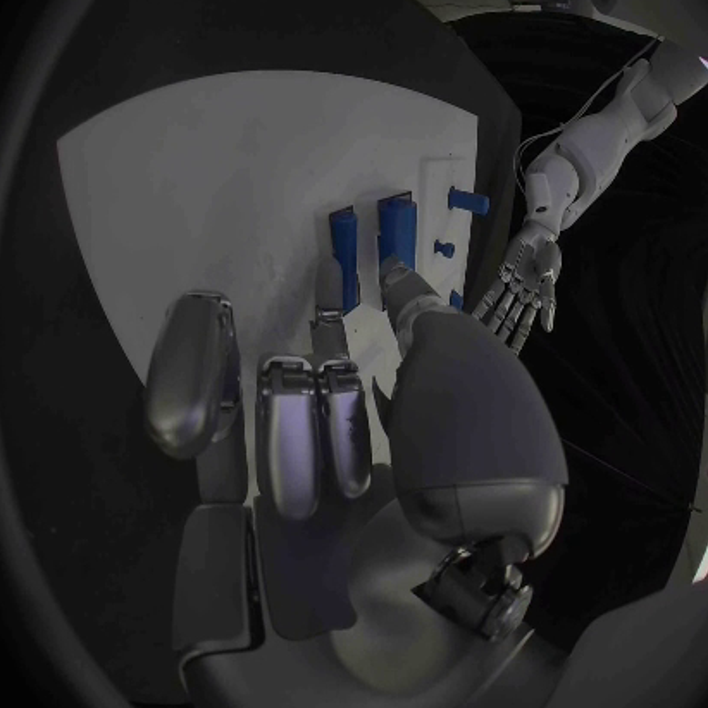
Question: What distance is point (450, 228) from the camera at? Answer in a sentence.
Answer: The scene depth at point (450, 228) is 24.9 cm.

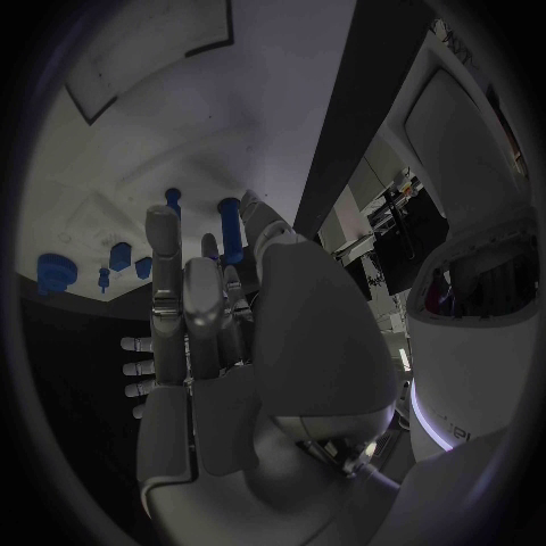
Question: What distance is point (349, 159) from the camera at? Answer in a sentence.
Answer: The scene depth at point (349, 159) is 14.0 cm.

